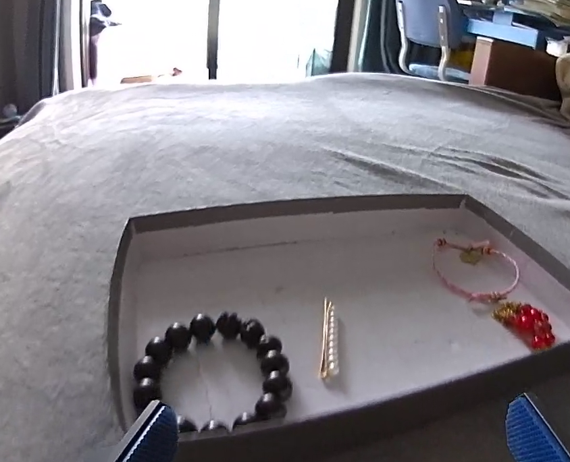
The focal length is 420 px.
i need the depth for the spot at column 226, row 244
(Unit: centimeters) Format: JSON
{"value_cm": 31.3}
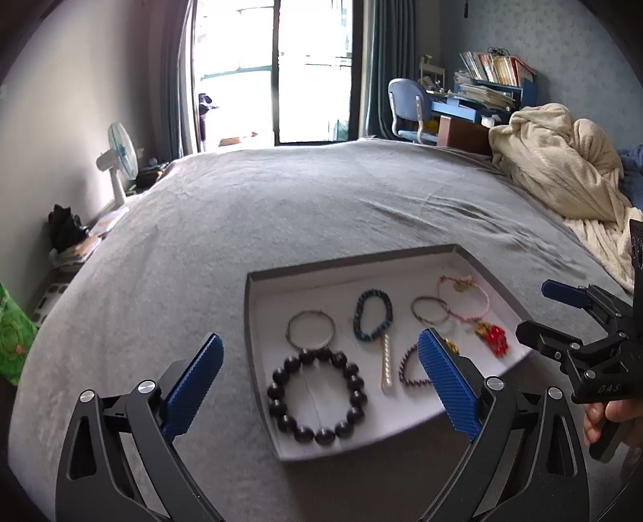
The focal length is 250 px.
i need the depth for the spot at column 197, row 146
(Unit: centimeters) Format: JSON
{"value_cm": 210.0}
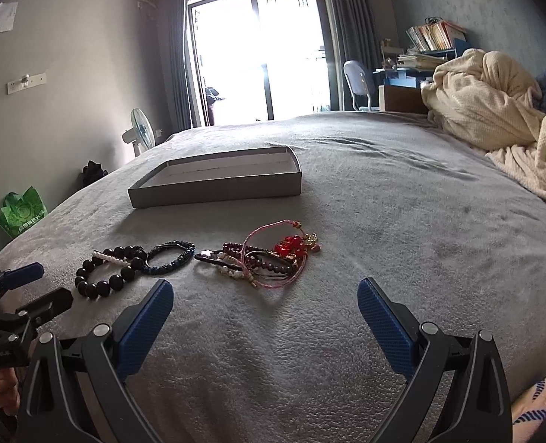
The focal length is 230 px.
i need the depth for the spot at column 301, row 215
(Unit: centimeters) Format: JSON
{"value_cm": 29.0}
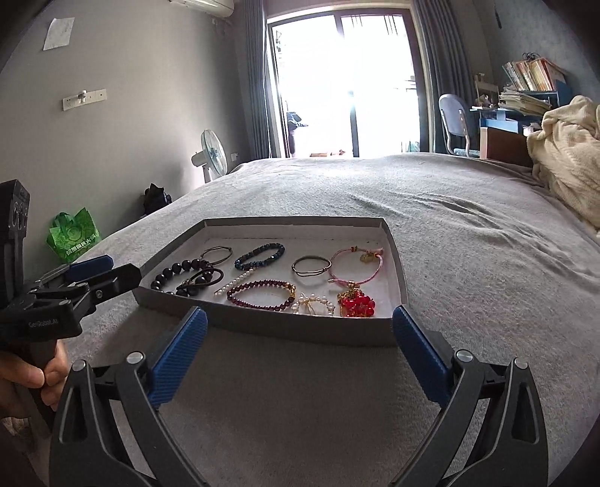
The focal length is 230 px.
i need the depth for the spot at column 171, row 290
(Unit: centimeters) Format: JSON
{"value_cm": 25.3}
